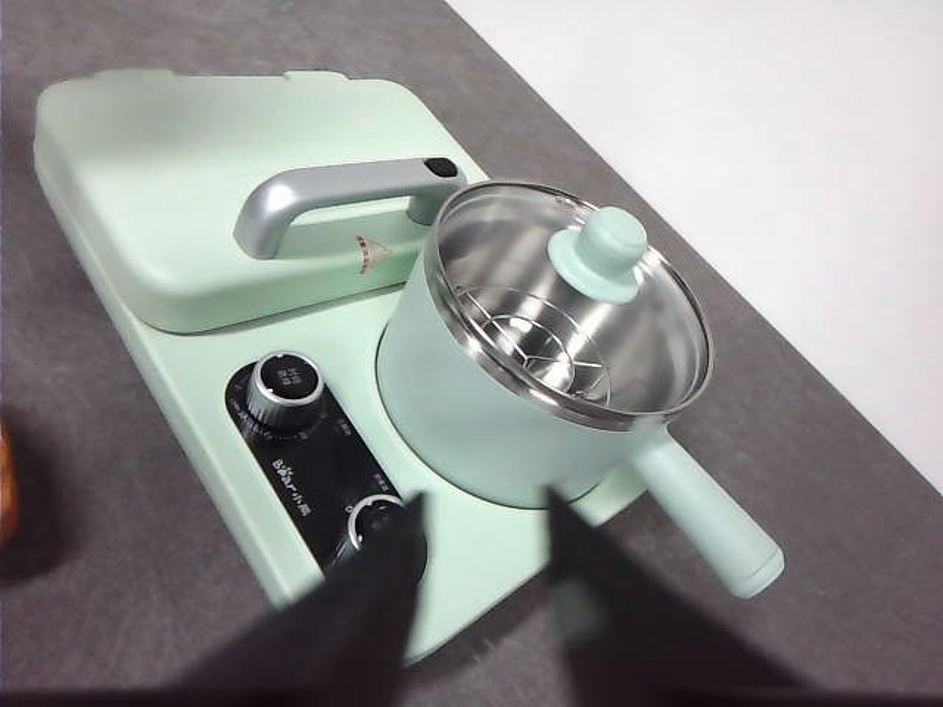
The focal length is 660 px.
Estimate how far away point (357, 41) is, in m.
0.700
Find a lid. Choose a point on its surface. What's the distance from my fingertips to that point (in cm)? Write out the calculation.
Where the fingertips would meet: pixel (488, 510), depth ≈ 12.3 cm
Lid: pixel (610, 342), depth ≈ 38.1 cm
Forward = object depth − fingertip depth = 38.1 − 12.3 = 25.8 cm
Right of the fingertips ≈ 7.2 cm
Down from the fingertips ≈ -3.5 cm
Distance = √(forward² + right² + down²) = √(25.8² + 7.2² + (-3.5)²) = 27.0 cm
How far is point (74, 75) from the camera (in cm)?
49.0
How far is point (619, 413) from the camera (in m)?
0.288
